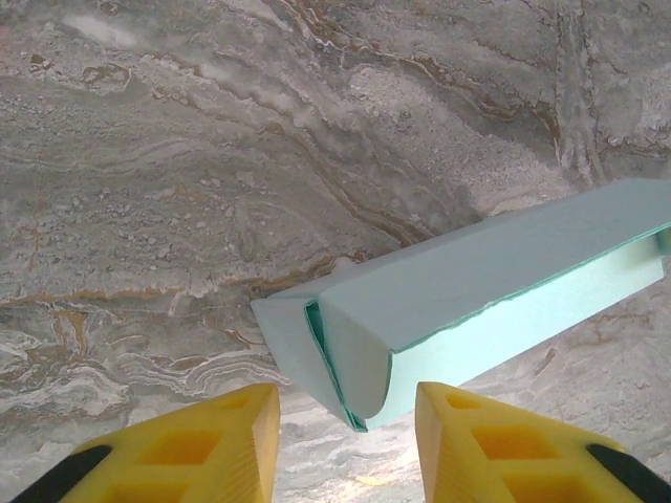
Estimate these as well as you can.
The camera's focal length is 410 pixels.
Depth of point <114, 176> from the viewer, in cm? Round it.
Approximately 20 cm.
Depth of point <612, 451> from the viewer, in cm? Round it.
Approximately 6 cm.
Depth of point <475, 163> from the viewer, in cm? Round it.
Approximately 28 cm.
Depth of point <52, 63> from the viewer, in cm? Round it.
Approximately 20 cm.
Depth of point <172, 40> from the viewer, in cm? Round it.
Approximately 22 cm.
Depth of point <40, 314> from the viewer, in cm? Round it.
Approximately 18 cm.
